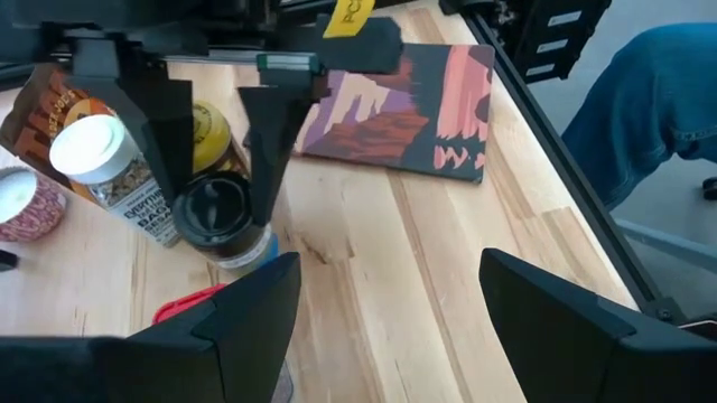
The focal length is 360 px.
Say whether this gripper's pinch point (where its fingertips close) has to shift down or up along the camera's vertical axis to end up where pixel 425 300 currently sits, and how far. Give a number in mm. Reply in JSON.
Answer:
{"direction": "down", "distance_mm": 51}

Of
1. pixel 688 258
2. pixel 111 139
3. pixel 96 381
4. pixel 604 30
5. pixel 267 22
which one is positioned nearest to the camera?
pixel 96 381

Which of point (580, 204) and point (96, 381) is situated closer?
point (96, 381)

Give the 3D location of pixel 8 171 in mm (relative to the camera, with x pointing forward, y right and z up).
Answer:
(305, -300, 28)

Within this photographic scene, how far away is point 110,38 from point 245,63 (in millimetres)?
57

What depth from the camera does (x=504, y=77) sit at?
36.4 cm

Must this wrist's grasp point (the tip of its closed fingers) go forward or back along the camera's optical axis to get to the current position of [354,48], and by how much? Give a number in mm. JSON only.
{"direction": "forward", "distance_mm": 27}

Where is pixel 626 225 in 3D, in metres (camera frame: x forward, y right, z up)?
(0.885, 0.654, -0.050)

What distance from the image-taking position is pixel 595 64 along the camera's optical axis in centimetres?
131.1

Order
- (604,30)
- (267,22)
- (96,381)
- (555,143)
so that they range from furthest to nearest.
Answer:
1. (604,30)
2. (555,143)
3. (267,22)
4. (96,381)

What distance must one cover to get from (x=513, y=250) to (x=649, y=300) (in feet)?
0.315

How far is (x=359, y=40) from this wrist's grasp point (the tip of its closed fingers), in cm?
8.5

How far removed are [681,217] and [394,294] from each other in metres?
1.188

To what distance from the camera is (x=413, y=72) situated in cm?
36.2

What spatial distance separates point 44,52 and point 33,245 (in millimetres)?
235

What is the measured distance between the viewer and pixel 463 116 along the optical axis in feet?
1.088

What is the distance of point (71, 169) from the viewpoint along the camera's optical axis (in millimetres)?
208

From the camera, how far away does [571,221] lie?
287 millimetres

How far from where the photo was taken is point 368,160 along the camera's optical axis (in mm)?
319

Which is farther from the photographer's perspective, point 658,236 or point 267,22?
point 658,236

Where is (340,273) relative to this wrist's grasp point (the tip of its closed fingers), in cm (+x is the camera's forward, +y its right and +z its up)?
(17.0, -2.7, -3.4)

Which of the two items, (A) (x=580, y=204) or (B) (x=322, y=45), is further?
(A) (x=580, y=204)

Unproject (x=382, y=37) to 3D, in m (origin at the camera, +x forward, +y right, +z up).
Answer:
(0.134, 0.008, 0.062)

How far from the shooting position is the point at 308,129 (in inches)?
13.34

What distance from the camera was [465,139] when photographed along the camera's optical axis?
0.321 m

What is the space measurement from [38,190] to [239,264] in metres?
0.216

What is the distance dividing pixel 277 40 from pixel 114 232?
0.248 meters
